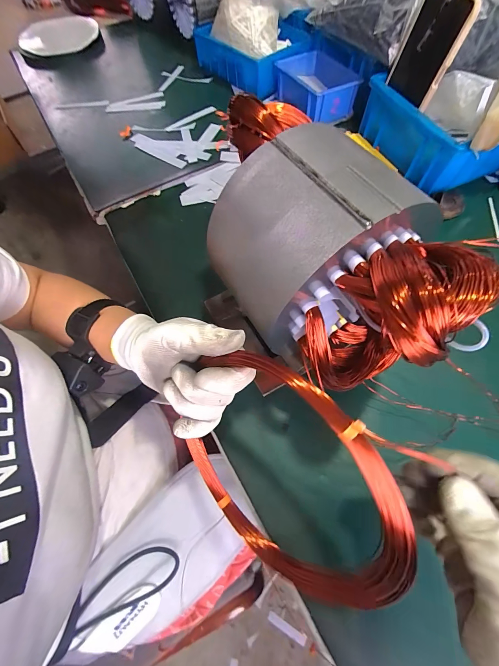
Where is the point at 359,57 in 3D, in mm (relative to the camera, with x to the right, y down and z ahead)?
(181, -454, 475)

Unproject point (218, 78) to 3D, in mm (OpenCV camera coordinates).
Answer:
(-65, -533, 605)

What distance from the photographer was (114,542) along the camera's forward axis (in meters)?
0.307

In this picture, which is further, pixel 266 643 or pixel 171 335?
pixel 266 643

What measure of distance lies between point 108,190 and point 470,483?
0.560 metres

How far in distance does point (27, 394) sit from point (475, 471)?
32.7cm

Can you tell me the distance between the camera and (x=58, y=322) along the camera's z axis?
1.141 feet

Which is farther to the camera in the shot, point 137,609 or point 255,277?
point 137,609

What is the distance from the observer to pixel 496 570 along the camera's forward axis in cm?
14.2

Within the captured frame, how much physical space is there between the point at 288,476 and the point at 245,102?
1.061 feet

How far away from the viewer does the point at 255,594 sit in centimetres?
51.0

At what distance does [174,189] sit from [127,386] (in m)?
0.318

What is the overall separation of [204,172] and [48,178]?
5.375 ft

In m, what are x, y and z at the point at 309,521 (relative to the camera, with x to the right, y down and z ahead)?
(0.055, 0.175, 0.267)

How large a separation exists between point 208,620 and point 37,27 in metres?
1.433

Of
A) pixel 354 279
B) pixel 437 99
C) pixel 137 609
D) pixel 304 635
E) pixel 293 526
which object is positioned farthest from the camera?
pixel 304 635

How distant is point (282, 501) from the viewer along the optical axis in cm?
27.5

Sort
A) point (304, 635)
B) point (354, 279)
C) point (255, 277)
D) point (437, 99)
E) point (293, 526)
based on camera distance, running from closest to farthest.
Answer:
point (354, 279) → point (255, 277) → point (293, 526) → point (437, 99) → point (304, 635)

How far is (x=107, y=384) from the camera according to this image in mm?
414

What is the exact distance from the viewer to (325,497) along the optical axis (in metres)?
0.275

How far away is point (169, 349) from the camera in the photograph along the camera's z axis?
0.723 ft

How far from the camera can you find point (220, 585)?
37.9cm

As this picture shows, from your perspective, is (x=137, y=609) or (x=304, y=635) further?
(x=304, y=635)
